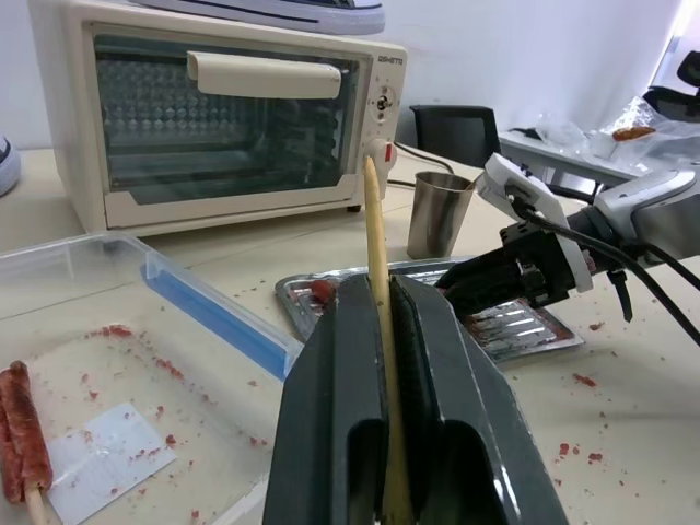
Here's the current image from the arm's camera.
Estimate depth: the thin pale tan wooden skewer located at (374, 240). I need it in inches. 4.3
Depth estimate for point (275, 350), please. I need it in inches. 9.7
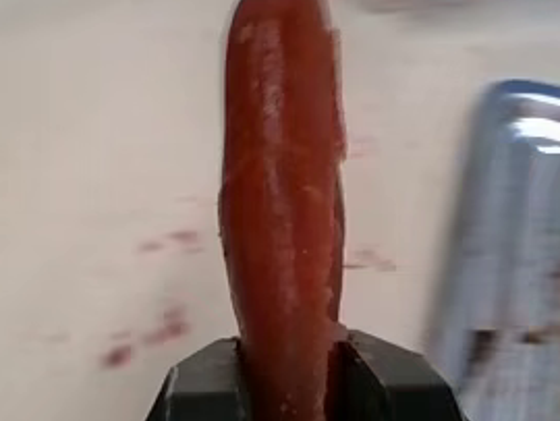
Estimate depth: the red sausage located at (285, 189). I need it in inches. 3.4
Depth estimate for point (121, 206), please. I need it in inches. 9.3
